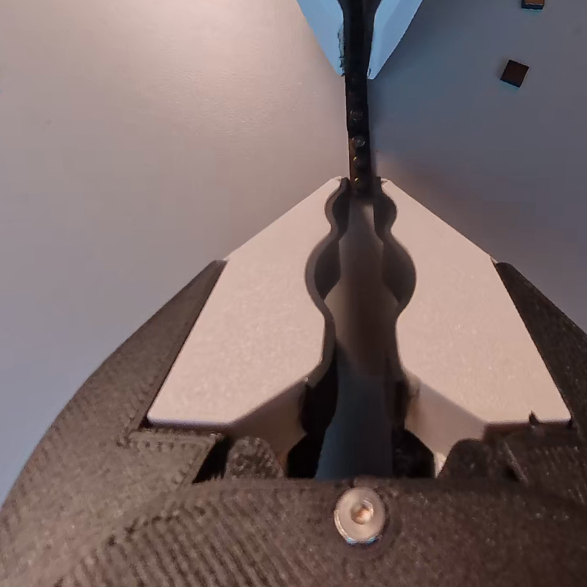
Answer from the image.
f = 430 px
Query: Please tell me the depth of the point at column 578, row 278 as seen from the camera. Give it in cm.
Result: 13.3
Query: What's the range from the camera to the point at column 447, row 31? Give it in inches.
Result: 5.7
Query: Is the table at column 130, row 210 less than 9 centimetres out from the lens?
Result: no
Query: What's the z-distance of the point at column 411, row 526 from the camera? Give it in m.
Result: 0.053
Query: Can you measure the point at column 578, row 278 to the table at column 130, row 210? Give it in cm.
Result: 16.2
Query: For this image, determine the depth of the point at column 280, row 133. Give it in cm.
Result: 15.7
